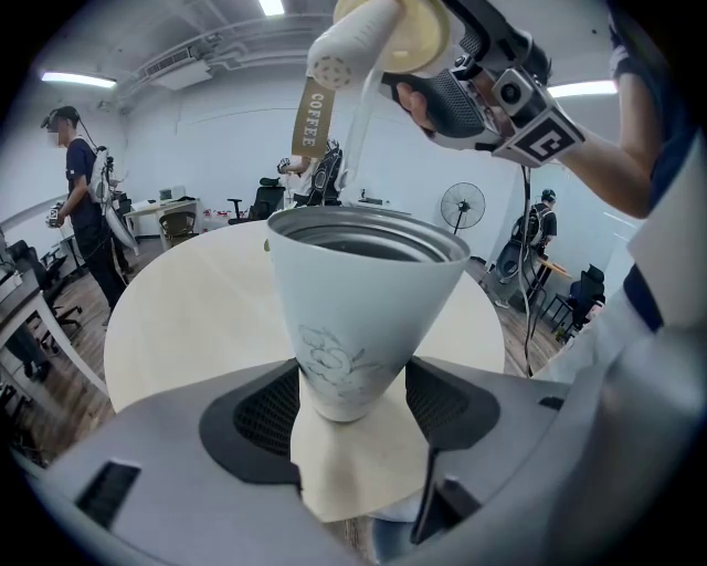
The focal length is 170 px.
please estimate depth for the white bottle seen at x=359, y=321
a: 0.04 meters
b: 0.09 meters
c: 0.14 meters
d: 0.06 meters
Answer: a: 0.04 meters
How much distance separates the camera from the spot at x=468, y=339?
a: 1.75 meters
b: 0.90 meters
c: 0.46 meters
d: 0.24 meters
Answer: d: 0.24 meters
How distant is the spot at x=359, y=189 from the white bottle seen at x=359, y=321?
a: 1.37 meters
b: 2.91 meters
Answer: b: 2.91 meters
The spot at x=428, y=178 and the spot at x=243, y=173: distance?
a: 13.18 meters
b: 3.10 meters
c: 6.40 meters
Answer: b: 3.10 meters
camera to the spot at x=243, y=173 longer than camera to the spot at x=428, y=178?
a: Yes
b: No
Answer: b: No
